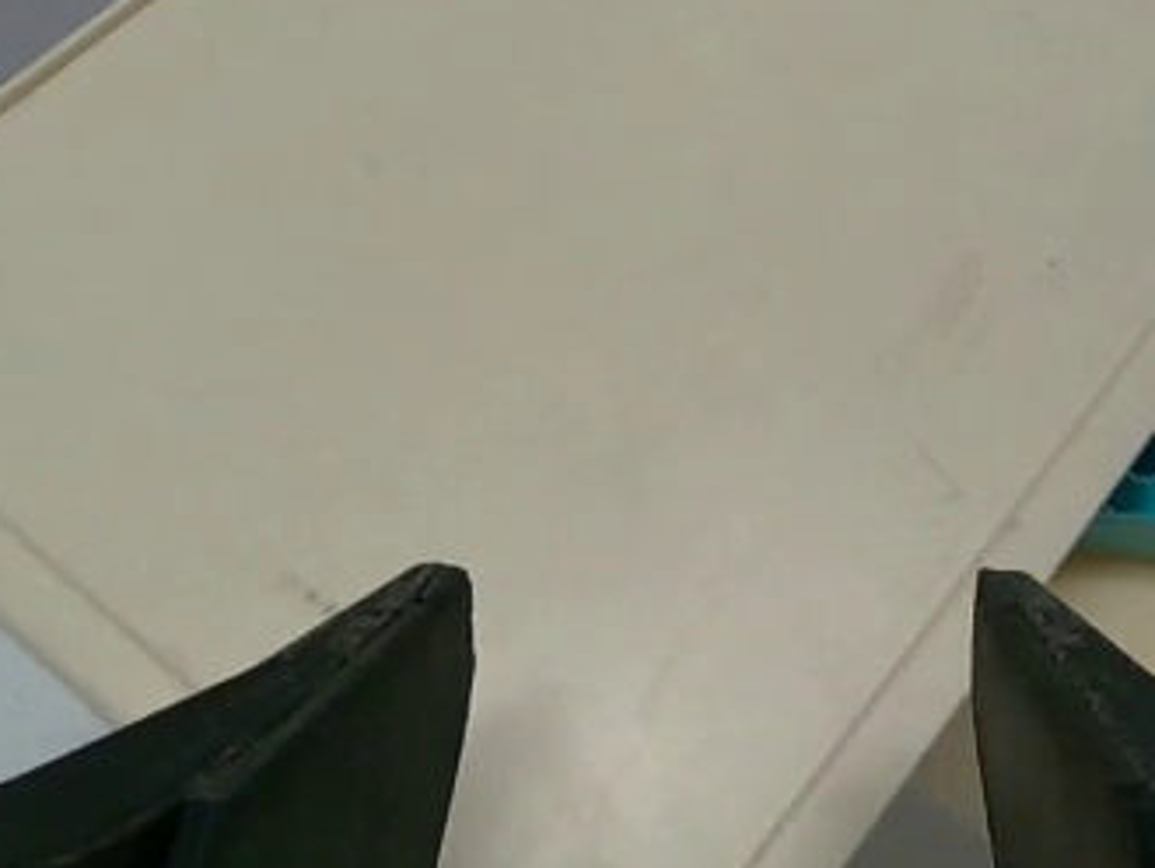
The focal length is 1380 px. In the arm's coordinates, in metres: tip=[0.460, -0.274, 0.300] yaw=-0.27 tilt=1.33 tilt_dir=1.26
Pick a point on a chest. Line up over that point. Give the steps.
Chest: pixel (582, 257)
Where the gripper would land: (676, 697)
Gap right in the picture: about -0.016 m
Gap up in the picture: about 0.067 m
Picture right, in the arm's axes = (cos(yaw), sin(yaw)) = (cos(-0.27), sin(-0.27)) = (0.964, -0.267)
Picture up, in the arm's axes = (-sin(yaw), cos(yaw)) = (0.267, 0.964)
Move = gap right * picture right + gap up * picture up = -0.016 * (0.964, -0.267) + 0.067 * (0.267, 0.964) = (0.002, 0.069) m
New position = tip + move = (0.460, -0.274) + (0.002, 0.069) = (0.462, -0.205) m
Length of the move = sqrt(0.002^2 + 0.069^2) = 0.069 m
Already lined up (within 0.02 m)? 0.069 >= 0.02, so no
